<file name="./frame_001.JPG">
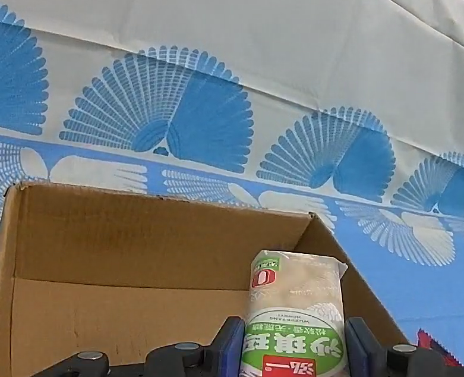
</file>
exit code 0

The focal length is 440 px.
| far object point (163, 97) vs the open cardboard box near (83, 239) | point (163, 97) |
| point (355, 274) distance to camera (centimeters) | 36.5 |
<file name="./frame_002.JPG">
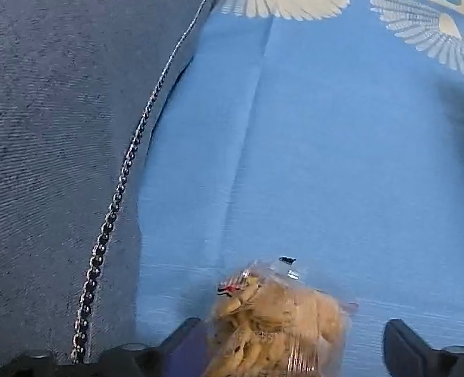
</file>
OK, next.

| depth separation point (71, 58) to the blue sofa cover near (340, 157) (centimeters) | 16.5 |
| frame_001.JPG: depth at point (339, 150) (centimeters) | 73.7 |
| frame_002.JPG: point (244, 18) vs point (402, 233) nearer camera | point (402, 233) |
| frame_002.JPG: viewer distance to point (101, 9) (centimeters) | 16.3 |
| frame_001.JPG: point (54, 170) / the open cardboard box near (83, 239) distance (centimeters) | 22.3 |
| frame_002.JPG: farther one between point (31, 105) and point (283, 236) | point (283, 236) |
